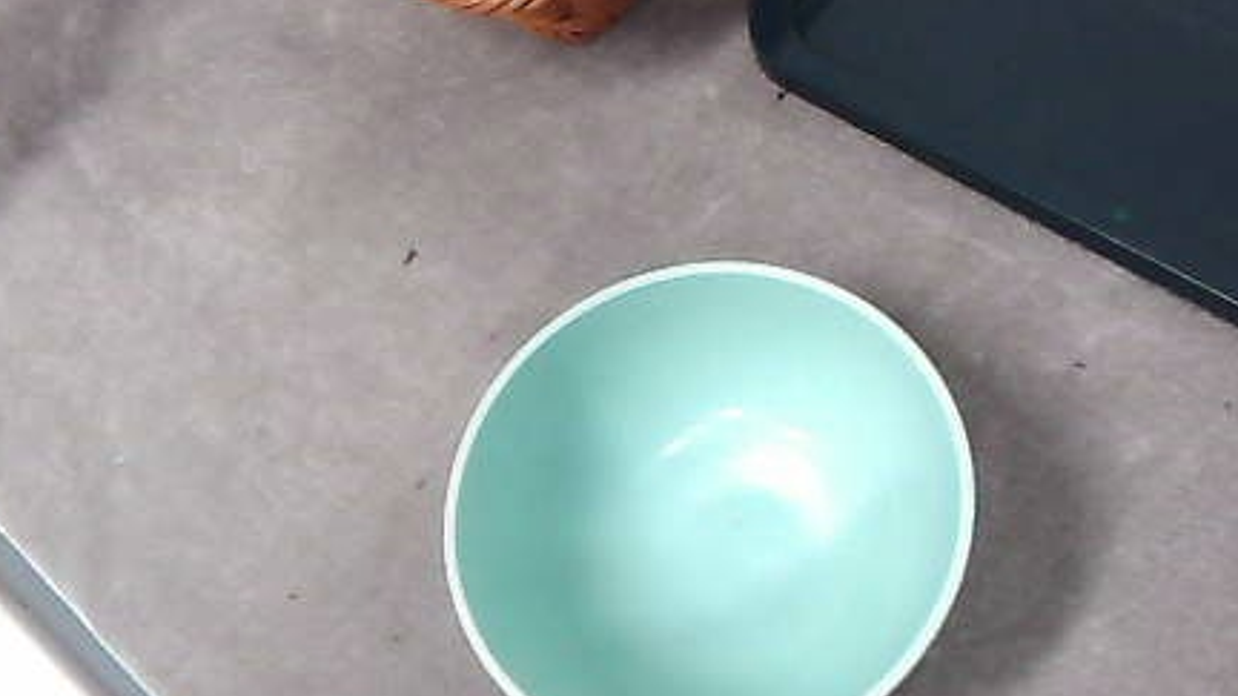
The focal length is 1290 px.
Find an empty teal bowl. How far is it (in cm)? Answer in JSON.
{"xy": [709, 511], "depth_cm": 34.2}
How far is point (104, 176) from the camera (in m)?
0.458
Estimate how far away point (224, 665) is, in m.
0.379
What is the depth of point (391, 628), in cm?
36.6
